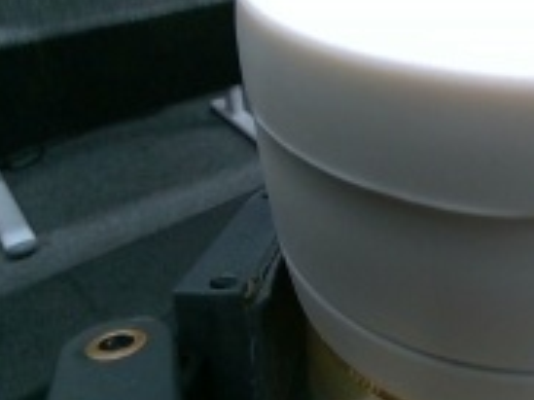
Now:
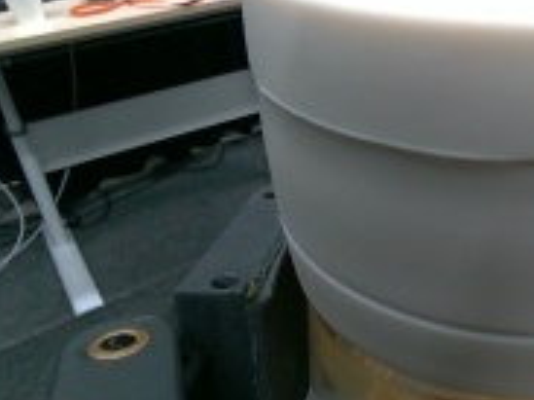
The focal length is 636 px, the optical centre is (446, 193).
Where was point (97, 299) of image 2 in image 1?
[28, 234]
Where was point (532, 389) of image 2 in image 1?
moved
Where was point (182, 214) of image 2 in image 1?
[120, 158]
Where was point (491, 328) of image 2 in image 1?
moved
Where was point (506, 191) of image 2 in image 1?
moved
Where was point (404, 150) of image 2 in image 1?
moved
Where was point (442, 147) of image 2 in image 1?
moved
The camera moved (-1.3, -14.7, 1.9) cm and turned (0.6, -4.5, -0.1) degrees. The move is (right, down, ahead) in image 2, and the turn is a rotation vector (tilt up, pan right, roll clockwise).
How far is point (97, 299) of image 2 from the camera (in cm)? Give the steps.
Same point in image 1: (28, 234)
Lens distortion: small
Corrected for the turn = (28, 234) rotated by (-0.6, 4.5, 0.1) degrees = (96, 238)
Shift in y = 238 - 299 = -61 px
Pixels from centre = 238 - 193 = 45 px
Depth = (focal length * move down - pixels from centre * move ahead) / shift = (636 * (-14.7) - 45 * 1.9) / (-61) = (-9349.2 - 85.5) / (-61) = -9434.7 / (-61) = 154.7 cm
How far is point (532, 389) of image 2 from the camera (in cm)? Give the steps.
Same point in image 1: it moved, so can't triangulate
Depth by eye ~ 6.1 cm
